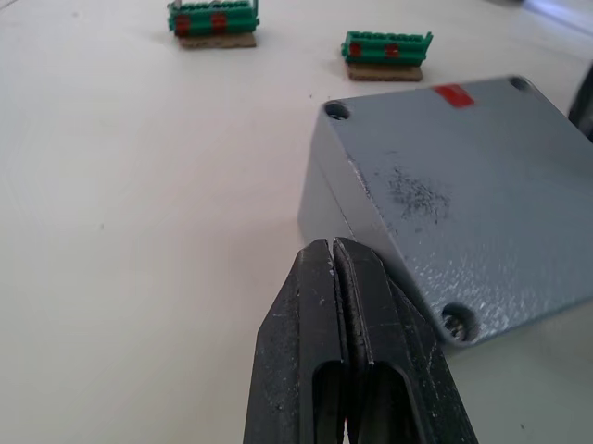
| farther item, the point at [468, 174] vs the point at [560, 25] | point at [560, 25] |
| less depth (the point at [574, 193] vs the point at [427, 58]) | point at [574, 193] |
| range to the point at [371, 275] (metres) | 0.077 |
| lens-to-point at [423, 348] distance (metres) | 0.064 |
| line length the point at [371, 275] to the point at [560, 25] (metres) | 0.301 |
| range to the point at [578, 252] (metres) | 0.083 |
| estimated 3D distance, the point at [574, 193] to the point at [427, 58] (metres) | 0.154 |
